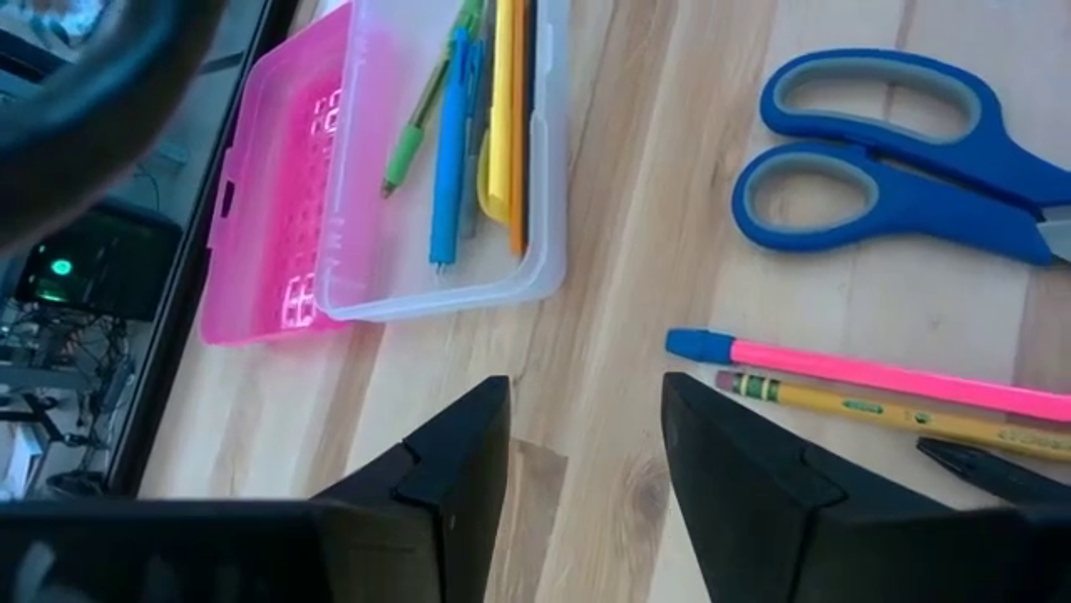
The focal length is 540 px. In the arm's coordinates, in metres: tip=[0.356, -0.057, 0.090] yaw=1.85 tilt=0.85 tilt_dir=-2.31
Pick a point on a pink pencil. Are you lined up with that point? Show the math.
Pink pencil: at (871, 377)
Spot straight below the gripper: (715, 442)
Error right in the picture ≈ 0.051 m
Error up in the picture ≈ 0.015 m
Picture right, in the arm's axes = (cos(yaw), sin(yaw)) = (cos(1.85), sin(1.85)) = (-0.276, 0.961)
Picture up, in the arm's axes = (-sin(yaw), cos(yaw)) = (-0.961, -0.276)
Move = error right × picture right + error up × picture up = 0.051 × (-0.276, 0.961) + 0.015 × (-0.961, -0.276) = (-0.028, 0.045) m
Goal = tip + move = (0.356, -0.057) + (-0.028, 0.045) = (0.328, -0.012) m
Length of the move = √((-0.028)² + 0.045²) = 0.053 m
Lined up (within 0.02 m)? 0.053 ≥ 0.02, so no
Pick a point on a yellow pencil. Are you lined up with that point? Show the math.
Yellow pencil: at (837, 402)
Spot straight below the gripper: (715, 442)
Error right in the picture ≈ 0.041 m
Error up in the picture ≈ 0.009 m
Picture right, in the arm's axes = (cos(yaw), sin(yaw)) = (cos(1.85), sin(1.85)) = (-0.276, 0.961)
Picture up, in the arm's axes = (-sin(yaw), cos(yaw)) = (-0.961, -0.276)
Move = error right × picture right + error up × picture up = 0.041 × (-0.276, 0.961) + 0.009 × (-0.961, -0.276) = (-0.020, 0.037) m
Goal = tip + move = (0.356, -0.057) + (-0.020, 0.037) = (0.336, -0.020) m
Length of the move = √((-0.020)² + 0.037²) = 0.042 m
Lined up (within 0.02 m)? 0.042 ≥ 0.02, so no
